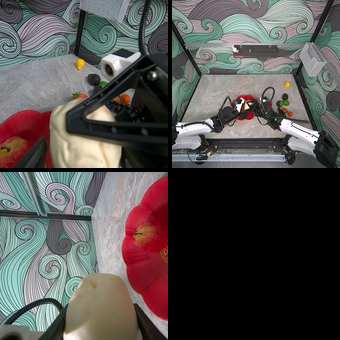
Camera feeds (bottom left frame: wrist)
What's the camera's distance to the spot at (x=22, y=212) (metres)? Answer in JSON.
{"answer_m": 0.77}
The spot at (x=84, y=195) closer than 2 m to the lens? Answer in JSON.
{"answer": true}
